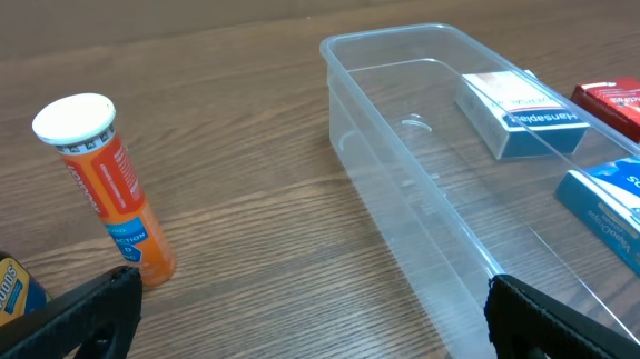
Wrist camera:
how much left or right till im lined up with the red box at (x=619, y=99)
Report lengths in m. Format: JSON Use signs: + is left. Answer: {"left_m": -0.313}
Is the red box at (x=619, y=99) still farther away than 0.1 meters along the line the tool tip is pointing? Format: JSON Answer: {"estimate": true}
